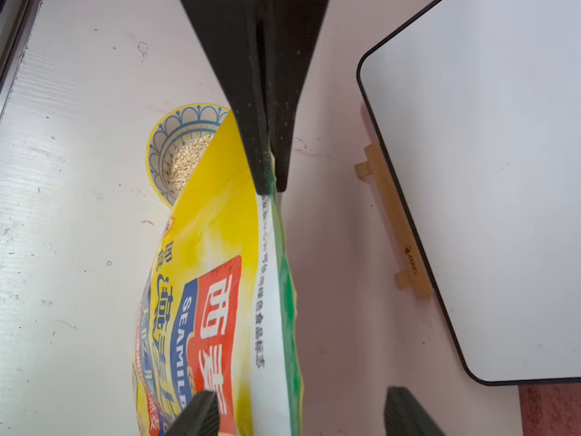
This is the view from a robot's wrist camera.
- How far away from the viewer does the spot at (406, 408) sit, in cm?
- 8.2 cm
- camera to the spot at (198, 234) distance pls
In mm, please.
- 190 mm
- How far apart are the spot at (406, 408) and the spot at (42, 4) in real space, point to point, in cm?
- 48.6 cm
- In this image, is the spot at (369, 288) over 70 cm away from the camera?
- No
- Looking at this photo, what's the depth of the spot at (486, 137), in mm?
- 352 mm
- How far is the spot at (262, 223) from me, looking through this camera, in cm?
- 13.5 cm
